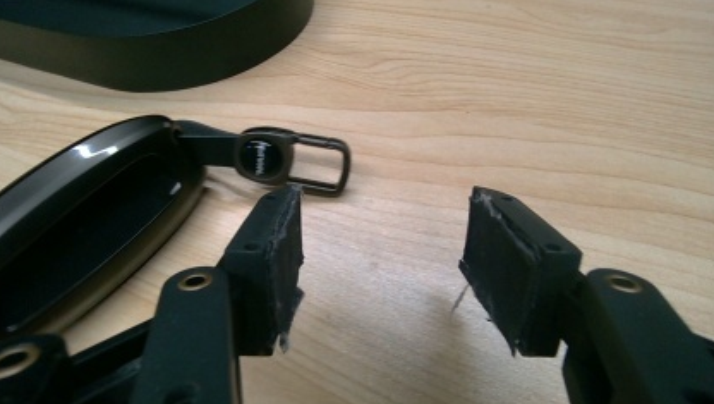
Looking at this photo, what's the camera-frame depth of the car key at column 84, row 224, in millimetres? Roughly 115mm from the viewpoint.
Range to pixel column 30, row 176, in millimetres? 105mm or so.
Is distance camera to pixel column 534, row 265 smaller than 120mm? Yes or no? yes
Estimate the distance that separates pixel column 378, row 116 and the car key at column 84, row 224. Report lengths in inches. approx 4.7in
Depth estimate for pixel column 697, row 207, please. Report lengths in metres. I'd estimate 0.137m.
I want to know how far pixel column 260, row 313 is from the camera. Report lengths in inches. It's roughly 2.8in from the lens.
